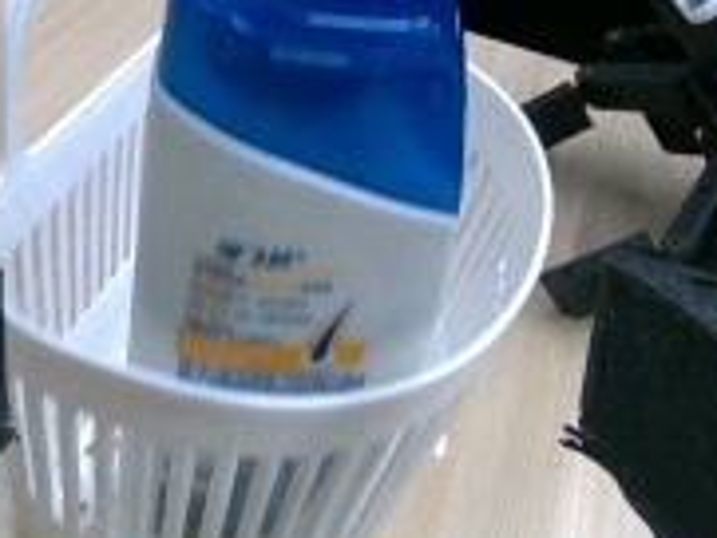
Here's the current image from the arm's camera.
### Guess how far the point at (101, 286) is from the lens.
about 255 mm

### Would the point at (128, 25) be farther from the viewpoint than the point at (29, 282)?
yes

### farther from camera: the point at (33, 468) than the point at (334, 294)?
yes

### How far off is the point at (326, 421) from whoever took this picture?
about 159 mm

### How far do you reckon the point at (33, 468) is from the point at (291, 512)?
about 59 mm

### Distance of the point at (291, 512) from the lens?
about 184 mm

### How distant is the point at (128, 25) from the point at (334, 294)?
about 319 mm

